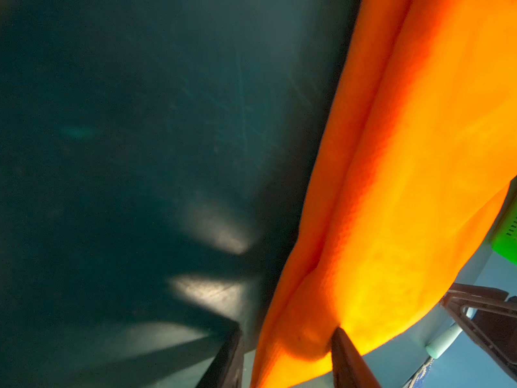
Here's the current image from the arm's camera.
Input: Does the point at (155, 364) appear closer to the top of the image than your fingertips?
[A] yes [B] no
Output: [B]
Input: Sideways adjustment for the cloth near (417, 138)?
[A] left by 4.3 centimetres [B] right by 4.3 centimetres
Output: [B]
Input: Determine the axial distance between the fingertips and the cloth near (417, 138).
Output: 1.0 centimetres
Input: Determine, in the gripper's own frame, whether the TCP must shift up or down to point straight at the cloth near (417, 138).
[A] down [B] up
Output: [B]
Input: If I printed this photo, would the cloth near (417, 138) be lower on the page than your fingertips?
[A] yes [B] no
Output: [B]
